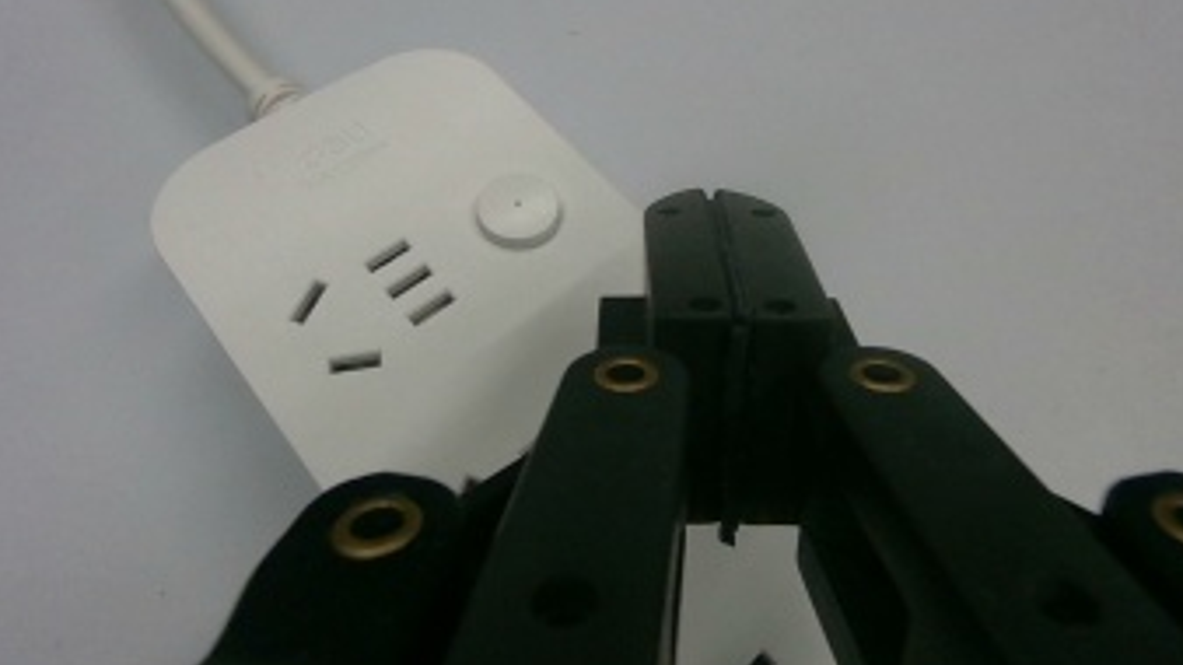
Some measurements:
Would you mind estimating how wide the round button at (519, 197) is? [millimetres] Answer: about 14 millimetres
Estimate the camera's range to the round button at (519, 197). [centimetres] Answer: about 13.3 centimetres
